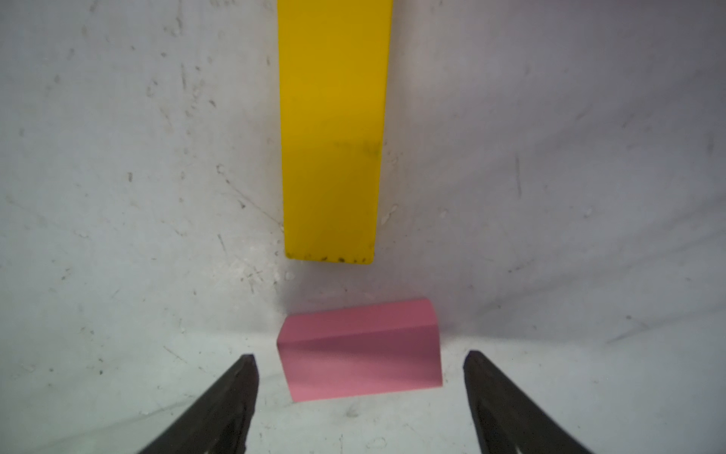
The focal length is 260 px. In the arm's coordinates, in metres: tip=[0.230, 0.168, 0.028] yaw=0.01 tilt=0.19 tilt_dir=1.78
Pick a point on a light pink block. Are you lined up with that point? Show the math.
Light pink block: at (371, 349)
Where the gripper would land: (360, 361)
Offset right in the image ≈ 0.004 m
Offset up in the image ≈ 0.005 m
Image right, in the arm's axes = (cos(yaw), sin(yaw)) = (cos(0.01), sin(0.01)) = (1.000, 0.010)
Image up, in the arm's axes = (-sin(yaw), cos(yaw)) = (-0.010, 1.000)
Move = offset right × image right + offset up × image up = 0.004 × (1.000, 0.010) + 0.005 × (-0.010, 1.000) = (0.004, 0.005) m
Target = tip + move = (0.230, 0.168) + (0.004, 0.005) = (0.234, 0.173) m
Distance to move = √(0.004² + 0.005²) = 0.006 m
Lined up (within 0.02 m)? 0.006 < 0.02, so yes
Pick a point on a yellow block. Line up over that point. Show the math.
Yellow block: at (334, 35)
Where the gripper would land: (360, 361)
Offset right in the image ≈ -0.008 m
Offset up in the image ≈ 0.100 m
Image right, in the arm's axes = (cos(yaw), sin(yaw)) = (cos(0.01), sin(0.01)) = (1.000, 0.010)
Image up, in the arm's axes = (-sin(yaw), cos(yaw)) = (-0.010, 1.000)
Move = offset right × image right + offset up × image up = -0.008 × (1.000, 0.010) + 0.100 × (-0.010, 1.000) = (-0.009, 0.100) m
Target = tip + move = (0.230, 0.168) + (-0.009, 0.100) = (0.221, 0.268) m
Distance to move = √((-0.009)² + 0.100²) = 0.100 m
Lined up before the move (within 0.02 m)? 0.100 ≥ 0.02, so no
